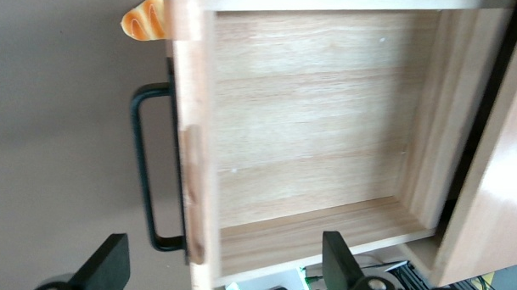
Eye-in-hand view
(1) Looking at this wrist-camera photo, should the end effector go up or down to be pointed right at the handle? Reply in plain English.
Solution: Move up in the image.
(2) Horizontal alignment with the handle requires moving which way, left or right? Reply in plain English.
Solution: Left, no doubt.
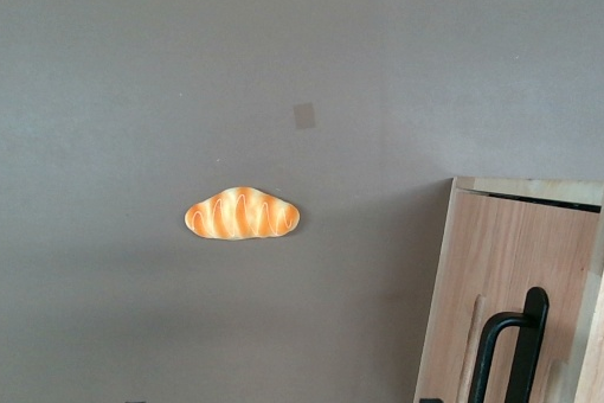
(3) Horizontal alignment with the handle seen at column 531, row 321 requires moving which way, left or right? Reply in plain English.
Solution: Right, no doubt.
